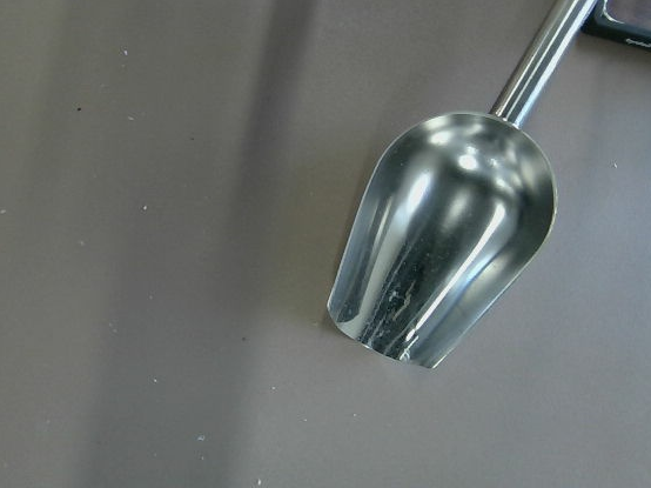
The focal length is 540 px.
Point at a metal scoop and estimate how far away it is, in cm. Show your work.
Pixel: (458, 206)
Edges: (442, 116), (554, 215)
Size in the image = √((554 - 442)² + (215 - 116)²) = 149 px
Real size ≈ 8.0 cm
Distance from the camera = focal length × real size / size in the image = 540 × 8.0 / 149 = 29.0 cm
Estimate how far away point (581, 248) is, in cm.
33.0
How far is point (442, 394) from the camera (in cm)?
32.7
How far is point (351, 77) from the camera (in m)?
0.33
